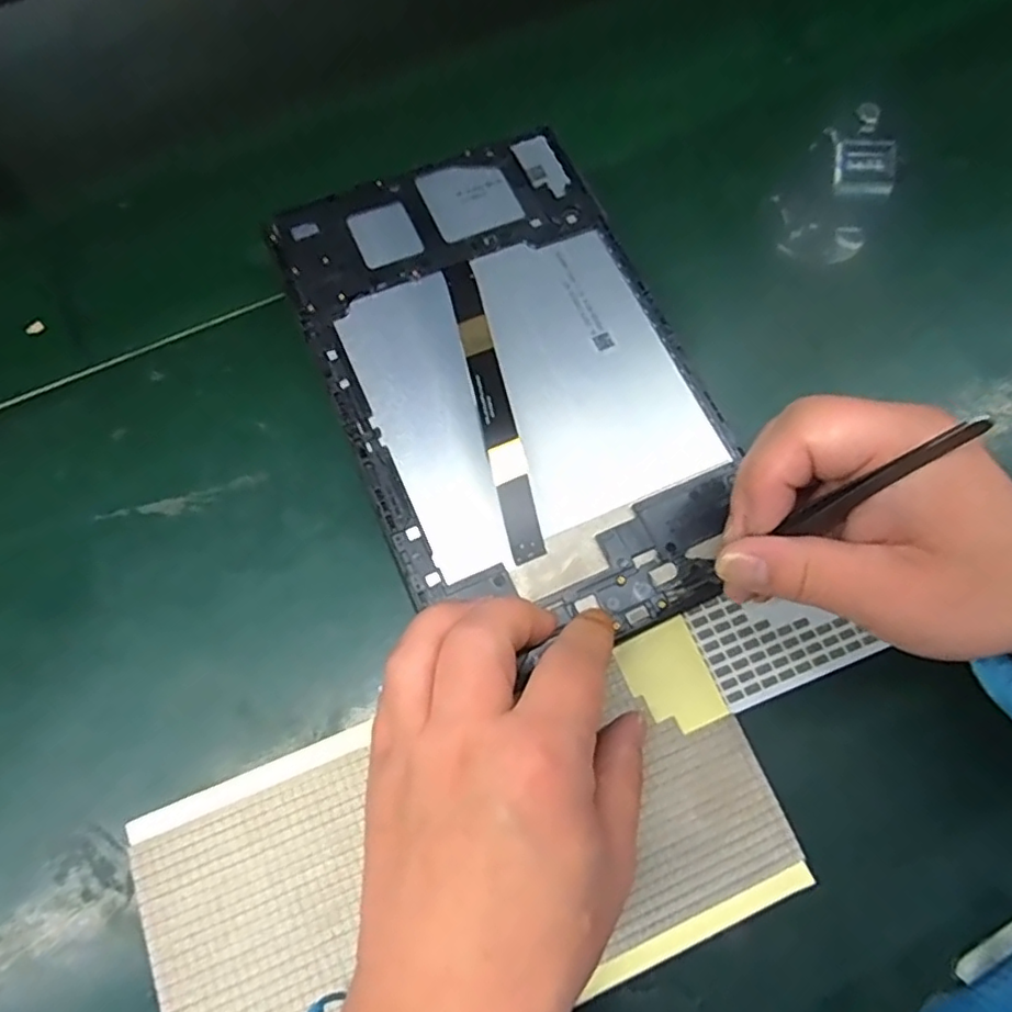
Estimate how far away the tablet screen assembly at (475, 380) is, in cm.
29.3
